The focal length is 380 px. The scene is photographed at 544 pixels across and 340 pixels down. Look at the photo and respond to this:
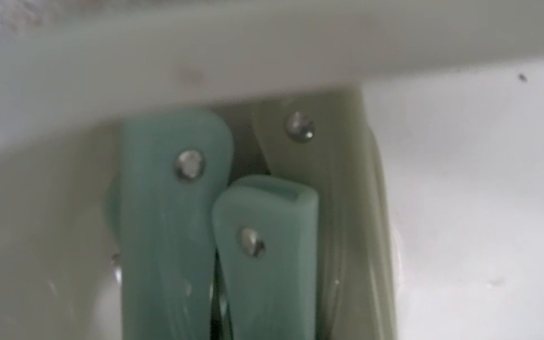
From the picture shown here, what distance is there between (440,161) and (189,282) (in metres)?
0.068

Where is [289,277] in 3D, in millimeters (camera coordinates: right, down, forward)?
(3, 20, 79)

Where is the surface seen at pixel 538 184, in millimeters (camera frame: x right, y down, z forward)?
(71, 4, 102)

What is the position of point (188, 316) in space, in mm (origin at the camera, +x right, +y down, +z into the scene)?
(-19, 31, 88)

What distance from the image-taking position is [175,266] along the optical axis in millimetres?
87

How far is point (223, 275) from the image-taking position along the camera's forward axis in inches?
3.41

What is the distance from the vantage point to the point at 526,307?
118 millimetres

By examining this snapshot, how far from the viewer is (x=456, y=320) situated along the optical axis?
4.61 inches

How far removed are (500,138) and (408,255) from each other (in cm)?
3.7

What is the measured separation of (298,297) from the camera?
0.080 metres

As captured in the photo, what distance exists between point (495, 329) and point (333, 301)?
0.220 feet

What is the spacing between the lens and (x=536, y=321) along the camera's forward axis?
12.1 centimetres

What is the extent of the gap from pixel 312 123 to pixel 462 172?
43 mm

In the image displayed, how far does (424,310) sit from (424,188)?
0.038 m

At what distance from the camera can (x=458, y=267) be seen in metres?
0.110

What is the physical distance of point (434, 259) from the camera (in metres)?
0.108

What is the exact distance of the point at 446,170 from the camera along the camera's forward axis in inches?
3.87

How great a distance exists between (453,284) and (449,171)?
0.113 feet
